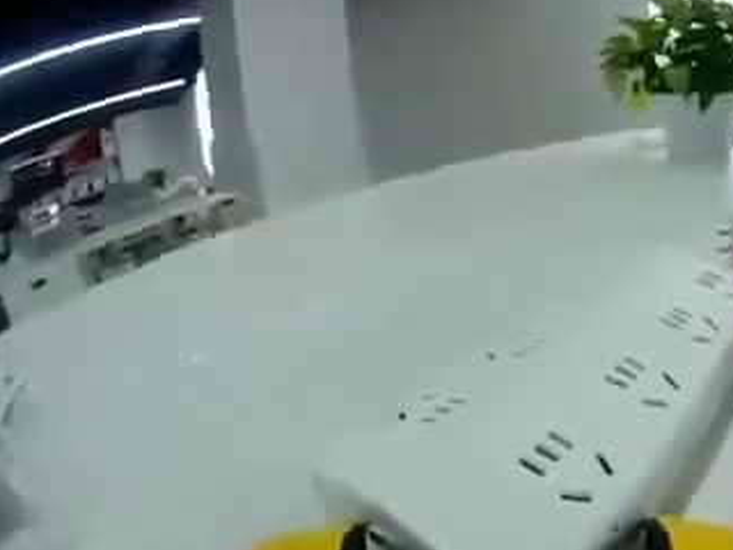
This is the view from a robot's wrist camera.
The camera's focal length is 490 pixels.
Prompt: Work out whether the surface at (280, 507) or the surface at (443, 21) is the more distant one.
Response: surface at (443, 21)

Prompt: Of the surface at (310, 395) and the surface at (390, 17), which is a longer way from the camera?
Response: surface at (390, 17)

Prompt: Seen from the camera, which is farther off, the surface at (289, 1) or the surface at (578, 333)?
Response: surface at (289, 1)

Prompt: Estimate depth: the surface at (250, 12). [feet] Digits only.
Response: 7.8

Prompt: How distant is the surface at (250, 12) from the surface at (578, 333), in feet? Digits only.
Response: 9.1

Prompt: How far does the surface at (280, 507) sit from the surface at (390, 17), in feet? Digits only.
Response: 11.8

